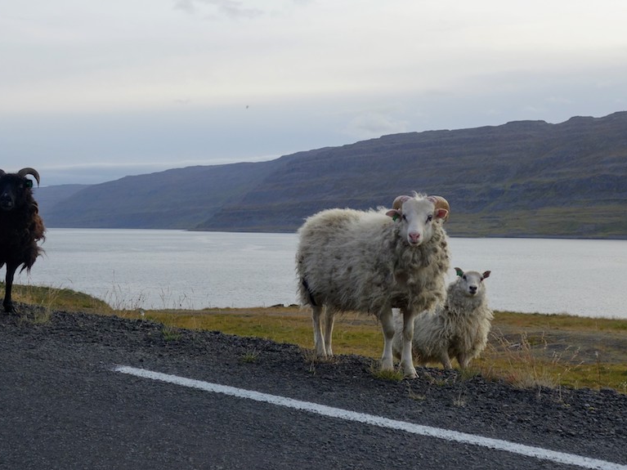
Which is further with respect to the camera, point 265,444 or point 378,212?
point 378,212

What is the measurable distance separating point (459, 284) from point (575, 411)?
8.71 metres

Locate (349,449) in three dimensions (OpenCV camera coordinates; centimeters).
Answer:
(27, 159, 572)

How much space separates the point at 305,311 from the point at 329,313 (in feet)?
102

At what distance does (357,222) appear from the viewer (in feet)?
34.9

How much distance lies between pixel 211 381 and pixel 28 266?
6661mm

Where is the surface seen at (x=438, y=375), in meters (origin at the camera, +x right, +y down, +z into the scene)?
(1.55, 1.74, 9.51)

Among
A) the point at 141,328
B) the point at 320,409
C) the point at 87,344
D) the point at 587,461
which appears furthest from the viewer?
the point at 141,328

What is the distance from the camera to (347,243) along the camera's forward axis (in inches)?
404

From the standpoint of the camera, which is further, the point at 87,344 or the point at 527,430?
the point at 87,344

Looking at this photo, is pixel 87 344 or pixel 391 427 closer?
pixel 391 427

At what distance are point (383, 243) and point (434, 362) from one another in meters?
7.25

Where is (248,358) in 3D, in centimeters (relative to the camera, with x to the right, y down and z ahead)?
(-79, 148, 921)

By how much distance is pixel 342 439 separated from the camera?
5957mm

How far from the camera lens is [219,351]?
9.80 meters

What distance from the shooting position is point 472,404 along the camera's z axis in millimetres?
7437

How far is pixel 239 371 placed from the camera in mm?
8543

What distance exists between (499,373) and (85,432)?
18.0ft

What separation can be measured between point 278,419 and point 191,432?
0.80m

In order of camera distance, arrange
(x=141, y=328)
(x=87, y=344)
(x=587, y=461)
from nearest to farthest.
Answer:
(x=587, y=461) → (x=87, y=344) → (x=141, y=328)

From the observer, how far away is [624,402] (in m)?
8.04

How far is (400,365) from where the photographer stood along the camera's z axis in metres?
10.0

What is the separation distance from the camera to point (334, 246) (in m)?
10.4
